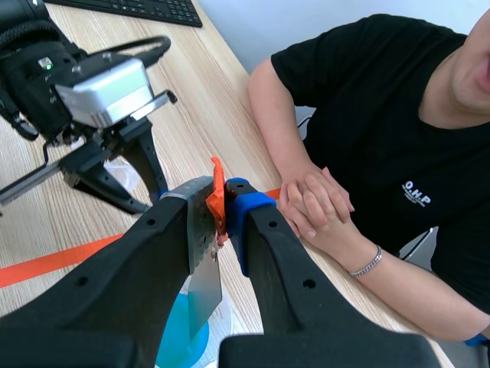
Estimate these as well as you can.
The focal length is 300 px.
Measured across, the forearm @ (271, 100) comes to 0.077 meters.
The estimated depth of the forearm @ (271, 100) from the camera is 0.606 meters.
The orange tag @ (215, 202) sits 0.110 meters from the camera.
